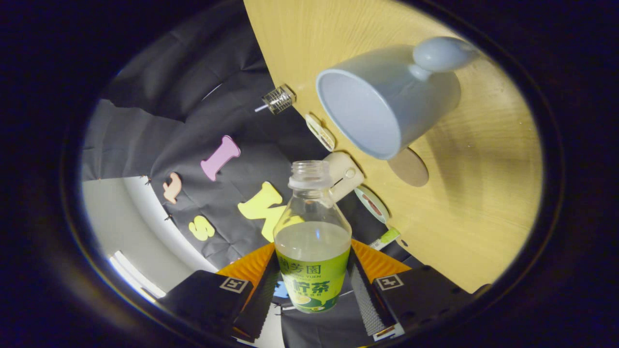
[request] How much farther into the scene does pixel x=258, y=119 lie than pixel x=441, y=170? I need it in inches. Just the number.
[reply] 22.4
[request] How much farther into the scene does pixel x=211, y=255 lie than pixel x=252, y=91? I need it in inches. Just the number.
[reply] 8.1
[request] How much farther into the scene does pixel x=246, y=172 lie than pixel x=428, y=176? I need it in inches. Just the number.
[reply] 23.2
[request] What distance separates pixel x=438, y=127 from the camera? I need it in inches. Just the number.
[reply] 4.9
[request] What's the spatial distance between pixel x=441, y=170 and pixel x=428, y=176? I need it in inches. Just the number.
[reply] 1.5
